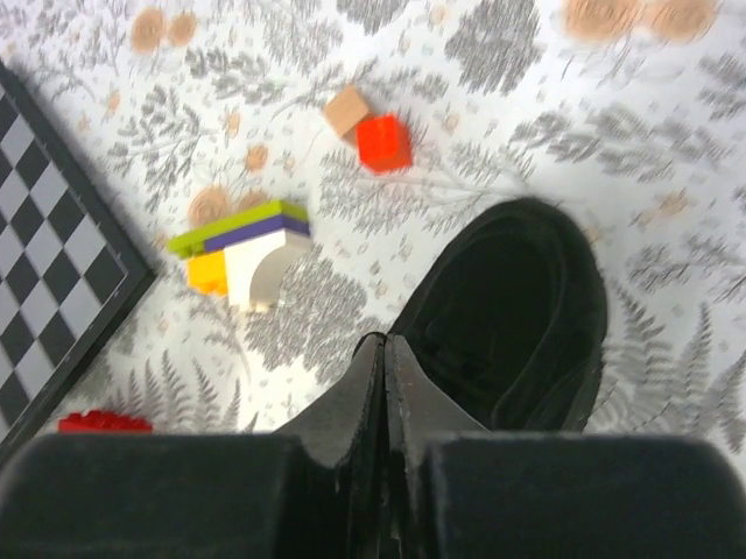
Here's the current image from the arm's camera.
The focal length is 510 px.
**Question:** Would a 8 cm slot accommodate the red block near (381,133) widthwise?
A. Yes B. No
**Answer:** A

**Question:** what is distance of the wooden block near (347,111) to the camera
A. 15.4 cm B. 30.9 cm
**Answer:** B

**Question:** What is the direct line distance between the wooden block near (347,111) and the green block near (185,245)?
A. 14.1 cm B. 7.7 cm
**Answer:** A

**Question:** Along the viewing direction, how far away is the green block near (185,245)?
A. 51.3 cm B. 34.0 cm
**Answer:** B

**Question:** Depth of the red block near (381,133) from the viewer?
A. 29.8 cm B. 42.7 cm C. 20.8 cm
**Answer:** A

